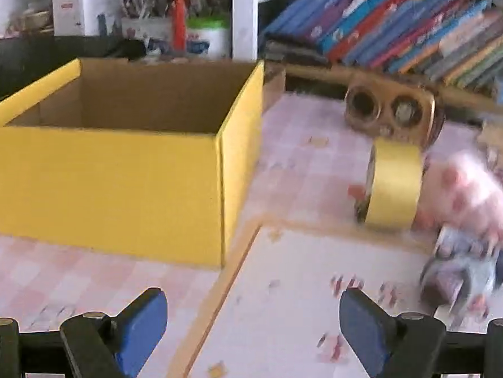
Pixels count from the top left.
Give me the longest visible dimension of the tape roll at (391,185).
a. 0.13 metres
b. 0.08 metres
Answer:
b
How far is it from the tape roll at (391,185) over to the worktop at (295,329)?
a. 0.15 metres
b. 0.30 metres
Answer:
a
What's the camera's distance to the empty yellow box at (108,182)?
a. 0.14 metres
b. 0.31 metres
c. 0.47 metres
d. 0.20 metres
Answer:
b
